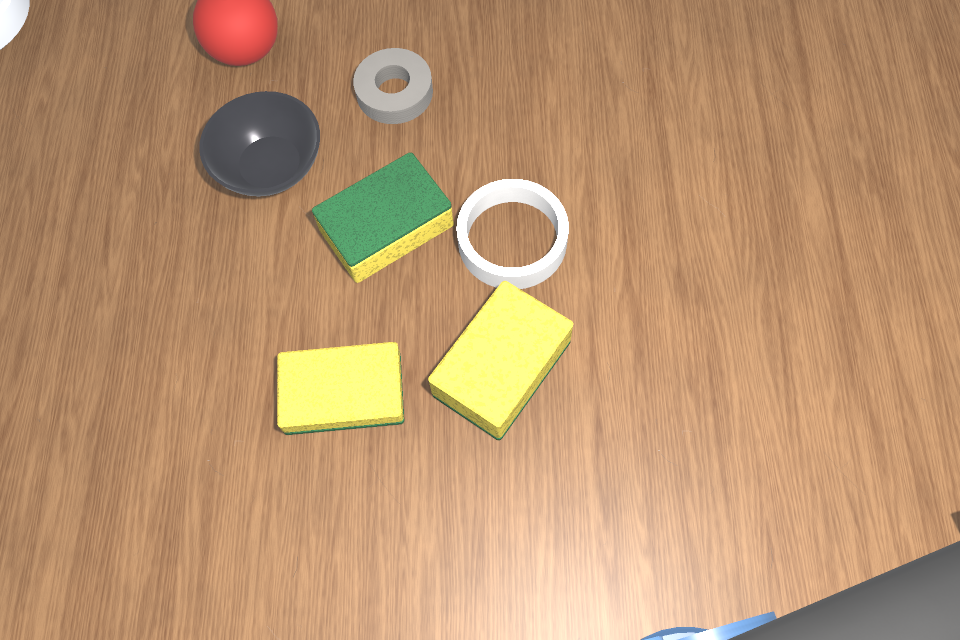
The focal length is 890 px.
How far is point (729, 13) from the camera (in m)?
0.849
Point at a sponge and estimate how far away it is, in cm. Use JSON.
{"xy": [383, 216], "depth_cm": 73.0}
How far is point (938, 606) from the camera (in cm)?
36.6
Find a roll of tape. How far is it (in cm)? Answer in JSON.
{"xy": [391, 69], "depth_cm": 81.9}
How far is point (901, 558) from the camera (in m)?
0.645
